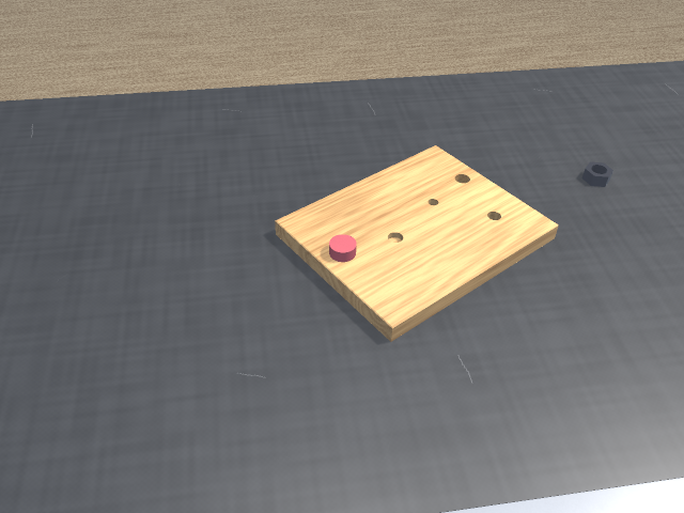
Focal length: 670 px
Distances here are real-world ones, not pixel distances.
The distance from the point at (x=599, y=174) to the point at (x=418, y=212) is 13 centimeters.
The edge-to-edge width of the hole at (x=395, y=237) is 1 centimeter.
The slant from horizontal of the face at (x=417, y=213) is 0°.
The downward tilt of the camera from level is 43°.
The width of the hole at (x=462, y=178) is 1 centimeter.
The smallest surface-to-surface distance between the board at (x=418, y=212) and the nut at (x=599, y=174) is 6 centimeters.
